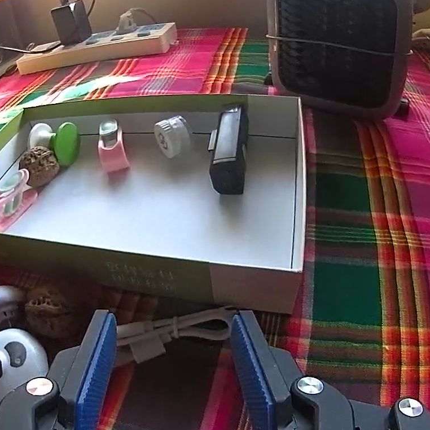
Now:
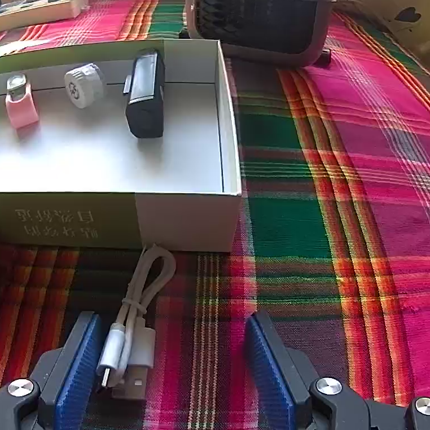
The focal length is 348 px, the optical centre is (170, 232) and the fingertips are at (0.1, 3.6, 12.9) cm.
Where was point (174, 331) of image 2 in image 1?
[231, 380]
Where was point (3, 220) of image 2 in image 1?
[92, 266]
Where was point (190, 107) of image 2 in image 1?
[270, 163]
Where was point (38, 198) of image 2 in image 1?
[126, 257]
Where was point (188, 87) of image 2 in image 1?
[270, 141]
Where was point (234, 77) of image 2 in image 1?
[314, 130]
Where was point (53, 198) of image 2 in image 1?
[139, 259]
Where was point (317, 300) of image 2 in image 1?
[360, 365]
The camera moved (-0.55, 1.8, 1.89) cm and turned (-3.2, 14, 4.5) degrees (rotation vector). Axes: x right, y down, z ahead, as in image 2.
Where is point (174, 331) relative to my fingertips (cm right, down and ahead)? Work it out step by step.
In image 1: (231, 380)
Lens distortion: too large to triangulate
Depth ≈ 12.7 cm
Right of the camera = (x − centre x) × depth ÷ focal length = (174 − 170) × 12.7 ÷ 348 = 0.1 cm
Down from the camera = (y − centre y) × depth ÷ focal length = (331 − 232) × 12.7 ÷ 348 = 3.6 cm
Offset = (right, down, depth) − fingertips = (0.1, 3.6, 12.7) − (0.1, 3.6, 12.9) = (0.0, 0.0, -0.2) cm
Between the fingers? yes
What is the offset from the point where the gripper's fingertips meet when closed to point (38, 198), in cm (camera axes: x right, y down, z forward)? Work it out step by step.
In image 1: (126, 257)
Lens distortion: small
With the camera's turn undone = (126, 257) rotated by (3.2, -14, -4.5) degrees = (37, 245)
Shift in y = 245 − 198 = 47 px
Pixels from centre = 245 − 232 = 13 px
Depth = (focal length × move down − pixels from centre × move ahead) ÷ shift = (348 × 1.8 − 13 × 1.89) ÷ 47 = (626.4 − 24.57) ÷ 47 = 601.83 ÷ 47 = 12.8 cm
Right of the camera ≈ -5.2 cm
Down from the camera ≈ -1.3 cm
Offset = (right, down, depth) − fingertips = (-5.2, -1.3, 12.8) − (0.1, 3.6, 12.9) = (-5.3, -4.9, -0.1) cm
Between the fingers? no
